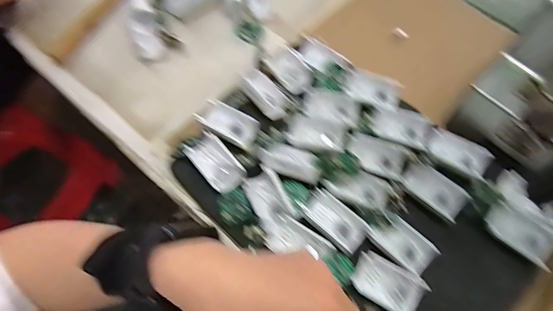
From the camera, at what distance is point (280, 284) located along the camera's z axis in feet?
0.645

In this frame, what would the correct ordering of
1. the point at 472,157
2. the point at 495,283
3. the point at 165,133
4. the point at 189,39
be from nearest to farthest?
the point at 495,283 → the point at 472,157 → the point at 165,133 → the point at 189,39

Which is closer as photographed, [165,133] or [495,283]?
[495,283]

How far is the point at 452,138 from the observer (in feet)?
1.236

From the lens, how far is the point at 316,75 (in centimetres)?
40.5

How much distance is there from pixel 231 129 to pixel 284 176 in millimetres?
83

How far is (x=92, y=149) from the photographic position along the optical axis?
1.001 m

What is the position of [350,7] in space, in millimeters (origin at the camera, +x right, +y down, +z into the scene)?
(101, -202, 493)

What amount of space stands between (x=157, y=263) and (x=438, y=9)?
0.476 m

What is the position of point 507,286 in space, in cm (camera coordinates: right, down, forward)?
(21.1, 12.0, 32.4)

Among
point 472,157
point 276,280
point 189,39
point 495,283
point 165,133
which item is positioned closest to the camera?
point 276,280

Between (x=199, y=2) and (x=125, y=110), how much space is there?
17.9cm

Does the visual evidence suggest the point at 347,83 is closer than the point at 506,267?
No

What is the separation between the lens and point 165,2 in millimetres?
490

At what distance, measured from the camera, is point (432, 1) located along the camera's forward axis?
487 millimetres

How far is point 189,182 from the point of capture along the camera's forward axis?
37.9cm

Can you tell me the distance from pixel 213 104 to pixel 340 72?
0.146 meters

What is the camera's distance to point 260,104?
40.3cm

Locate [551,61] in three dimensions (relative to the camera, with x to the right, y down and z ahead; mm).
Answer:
(253, -87, 326)

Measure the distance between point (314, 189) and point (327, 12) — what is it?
264 mm

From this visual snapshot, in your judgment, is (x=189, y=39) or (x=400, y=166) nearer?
(x=400, y=166)

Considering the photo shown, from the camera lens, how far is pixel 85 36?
1.585 ft

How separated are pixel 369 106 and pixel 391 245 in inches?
5.78
